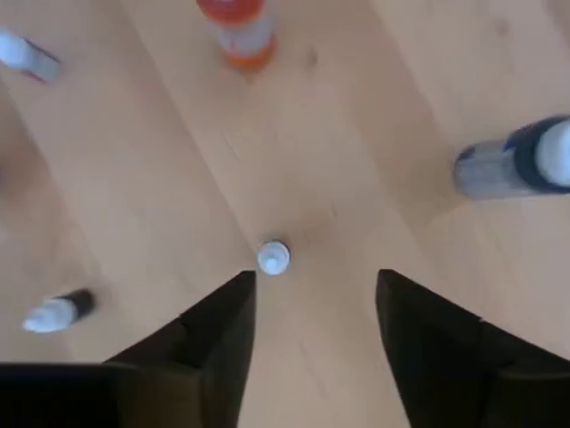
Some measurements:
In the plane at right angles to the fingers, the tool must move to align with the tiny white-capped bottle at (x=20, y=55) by 16 cm left and 7 cm up.
